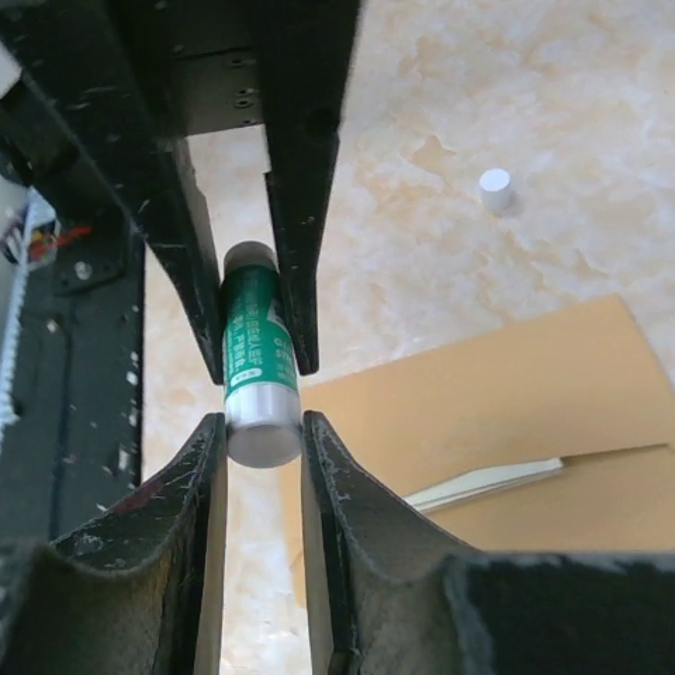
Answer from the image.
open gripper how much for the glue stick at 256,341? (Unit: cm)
Maybe 2 centimetres.
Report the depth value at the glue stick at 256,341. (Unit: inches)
Maybe 6 inches.
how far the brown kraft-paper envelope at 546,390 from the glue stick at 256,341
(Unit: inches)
That's roughly 9 inches.
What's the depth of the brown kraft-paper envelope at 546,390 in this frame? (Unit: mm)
337 millimetres, roughly.
